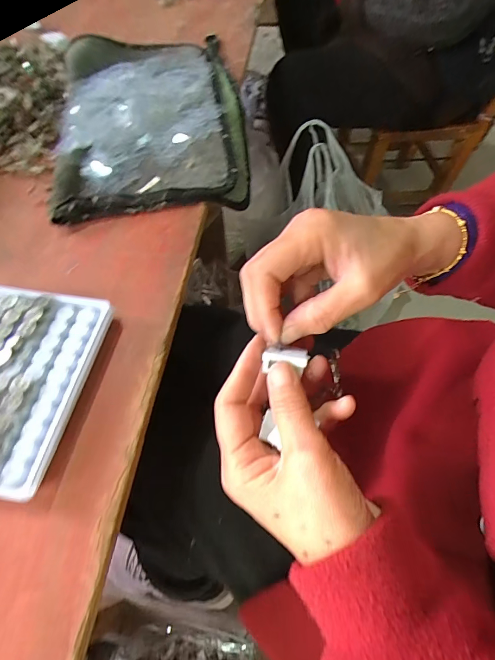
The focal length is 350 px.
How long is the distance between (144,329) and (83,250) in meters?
0.104

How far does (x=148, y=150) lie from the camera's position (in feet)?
1.144

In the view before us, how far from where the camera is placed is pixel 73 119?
1.189 ft

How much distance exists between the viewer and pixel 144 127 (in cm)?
35.9

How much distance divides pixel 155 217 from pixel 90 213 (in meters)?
0.057

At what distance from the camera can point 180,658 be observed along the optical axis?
531 mm

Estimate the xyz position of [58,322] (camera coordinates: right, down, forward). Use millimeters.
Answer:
(-133, -5, 249)

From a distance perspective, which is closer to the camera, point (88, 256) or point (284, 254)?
point (284, 254)

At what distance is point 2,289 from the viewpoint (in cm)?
25.8

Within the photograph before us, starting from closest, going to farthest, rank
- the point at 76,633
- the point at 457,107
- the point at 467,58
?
the point at 76,633, the point at 467,58, the point at 457,107

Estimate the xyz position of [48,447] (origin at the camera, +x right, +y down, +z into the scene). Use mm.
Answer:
(-118, 70, 211)

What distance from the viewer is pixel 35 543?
0.193 m

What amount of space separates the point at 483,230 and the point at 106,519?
0.297 meters

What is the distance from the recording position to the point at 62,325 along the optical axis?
24.8 cm

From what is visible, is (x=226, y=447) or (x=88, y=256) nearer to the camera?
(x=226, y=447)

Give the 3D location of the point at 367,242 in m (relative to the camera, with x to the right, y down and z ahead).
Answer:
(0.070, -0.051, 0.205)

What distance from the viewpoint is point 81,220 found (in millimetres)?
312

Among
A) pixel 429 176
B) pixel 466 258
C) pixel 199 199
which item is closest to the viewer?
pixel 466 258

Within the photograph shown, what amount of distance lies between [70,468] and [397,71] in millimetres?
839

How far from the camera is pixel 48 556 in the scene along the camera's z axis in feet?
0.625

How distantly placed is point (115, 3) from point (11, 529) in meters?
0.704
